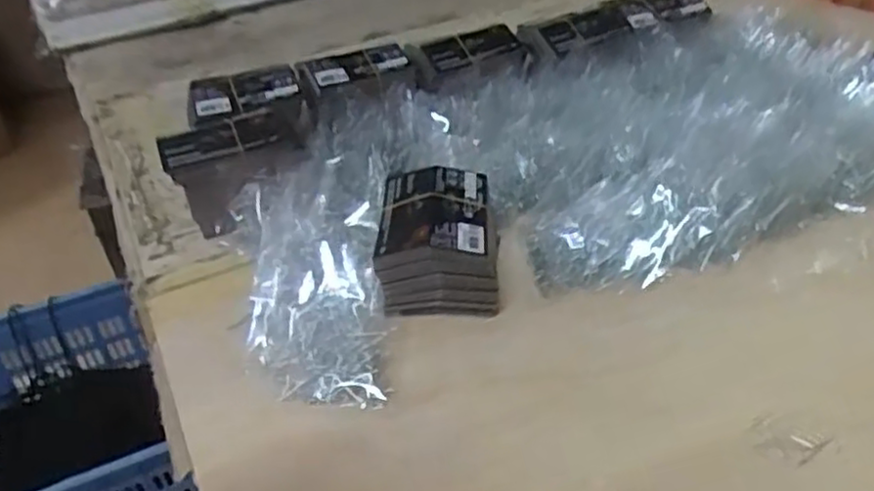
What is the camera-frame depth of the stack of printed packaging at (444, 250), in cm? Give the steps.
Edge pixels: (436, 166), (436, 314)
Real size across the line of sight: about 10.8 cm
Size in pixels = 314 - 166 = 148 px
Focal length: about 730 px
Distance = focal length * real size / size in pixels = 730 * 10.8 / 148 = 53.3 cm
